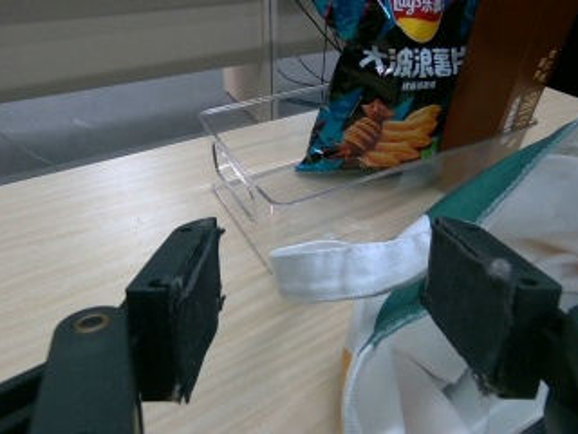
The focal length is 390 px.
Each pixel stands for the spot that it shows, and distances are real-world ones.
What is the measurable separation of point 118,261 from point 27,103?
7.317 ft

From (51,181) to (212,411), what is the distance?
11.85 inches

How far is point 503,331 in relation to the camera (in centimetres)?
7.0

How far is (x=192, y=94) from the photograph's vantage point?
7.249 ft

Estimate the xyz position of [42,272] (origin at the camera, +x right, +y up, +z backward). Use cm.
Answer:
(-19.0, -4.3, -30.3)

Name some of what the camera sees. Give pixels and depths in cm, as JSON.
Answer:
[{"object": "white strap", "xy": [349, 270], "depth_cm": 16.9}]

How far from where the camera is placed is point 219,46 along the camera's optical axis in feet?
5.029

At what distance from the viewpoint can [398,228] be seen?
34.4 cm

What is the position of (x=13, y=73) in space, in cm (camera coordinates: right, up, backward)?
(-88.7, 46.3, -126.4)

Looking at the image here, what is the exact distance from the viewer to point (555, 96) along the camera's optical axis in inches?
22.64

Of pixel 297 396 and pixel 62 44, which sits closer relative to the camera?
pixel 297 396

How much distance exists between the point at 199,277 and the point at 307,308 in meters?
0.207

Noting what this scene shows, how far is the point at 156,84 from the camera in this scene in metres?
2.314

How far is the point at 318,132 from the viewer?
0.374 m

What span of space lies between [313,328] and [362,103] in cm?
19.2

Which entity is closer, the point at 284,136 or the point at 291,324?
the point at 291,324

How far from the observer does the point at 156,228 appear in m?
0.342

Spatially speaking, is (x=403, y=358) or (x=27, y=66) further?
(x=27, y=66)
